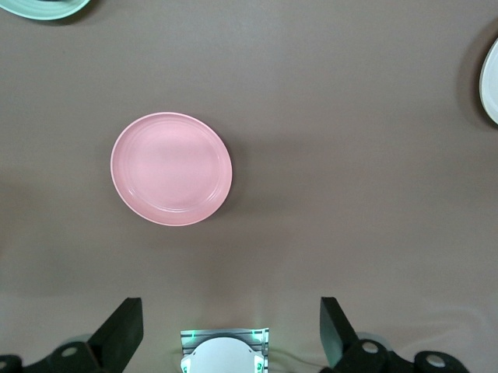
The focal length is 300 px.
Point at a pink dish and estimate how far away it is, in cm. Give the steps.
Pixel: (172, 165)
Edge pixels: (110, 169), (231, 169)
Size in the image = 231 - 110 = 121 px
Actual size: about 19.7 cm
Distance from the camera = focal length * actual size / size in the image = 300 * 19.7 / 121 = 48.8 cm
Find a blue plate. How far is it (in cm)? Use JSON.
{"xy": [47, 13], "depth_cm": 41.6}
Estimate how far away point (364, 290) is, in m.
0.641
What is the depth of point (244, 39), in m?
0.451
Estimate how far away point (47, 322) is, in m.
0.619
